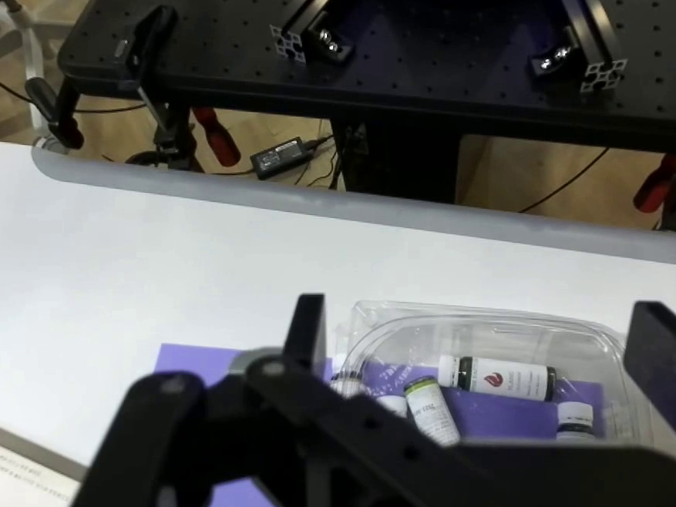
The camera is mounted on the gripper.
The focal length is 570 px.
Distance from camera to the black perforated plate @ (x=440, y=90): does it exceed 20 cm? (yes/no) yes
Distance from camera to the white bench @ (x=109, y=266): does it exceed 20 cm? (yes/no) yes
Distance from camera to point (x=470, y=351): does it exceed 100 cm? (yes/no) no
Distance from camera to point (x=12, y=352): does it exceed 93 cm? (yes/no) no
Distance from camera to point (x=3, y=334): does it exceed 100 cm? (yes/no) no
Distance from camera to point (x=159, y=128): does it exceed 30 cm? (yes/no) yes
